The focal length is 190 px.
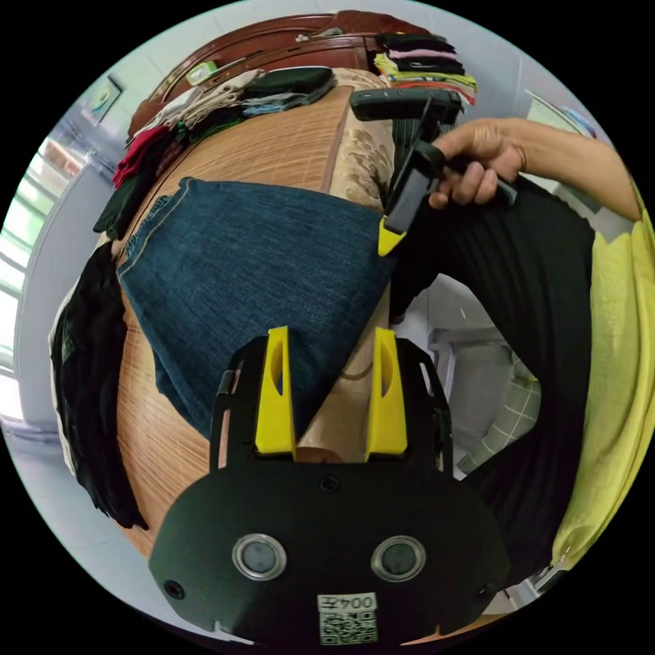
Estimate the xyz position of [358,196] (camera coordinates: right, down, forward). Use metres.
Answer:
(0.055, -0.261, 0.309)

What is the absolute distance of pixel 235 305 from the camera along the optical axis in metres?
0.26

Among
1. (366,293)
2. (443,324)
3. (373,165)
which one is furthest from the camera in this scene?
(443,324)

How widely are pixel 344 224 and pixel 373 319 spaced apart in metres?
0.15

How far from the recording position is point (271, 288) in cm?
25.7

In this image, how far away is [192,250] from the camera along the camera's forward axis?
30.5cm

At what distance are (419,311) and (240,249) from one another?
0.87 m

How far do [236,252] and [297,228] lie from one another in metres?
0.11

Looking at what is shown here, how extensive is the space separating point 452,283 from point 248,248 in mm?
1017

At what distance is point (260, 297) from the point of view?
258mm

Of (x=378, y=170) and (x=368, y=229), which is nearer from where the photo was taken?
(x=368, y=229)

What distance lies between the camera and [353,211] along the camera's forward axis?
0.26m

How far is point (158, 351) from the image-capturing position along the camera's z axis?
0.782 ft

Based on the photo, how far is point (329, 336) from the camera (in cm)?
23.3

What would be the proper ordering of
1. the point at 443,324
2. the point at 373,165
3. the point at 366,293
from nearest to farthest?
1. the point at 366,293
2. the point at 373,165
3. the point at 443,324

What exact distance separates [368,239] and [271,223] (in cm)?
16.1

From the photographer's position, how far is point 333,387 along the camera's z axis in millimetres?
240

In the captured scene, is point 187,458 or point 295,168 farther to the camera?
point 295,168

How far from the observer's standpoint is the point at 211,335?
25.8 cm

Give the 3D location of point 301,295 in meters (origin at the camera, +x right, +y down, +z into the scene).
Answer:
(-0.036, -0.050, 0.247)

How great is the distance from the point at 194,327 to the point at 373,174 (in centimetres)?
46.7

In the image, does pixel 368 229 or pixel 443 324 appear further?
pixel 443 324

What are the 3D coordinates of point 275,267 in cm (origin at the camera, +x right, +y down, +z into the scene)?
(-7.7, -9.7, 26.2)
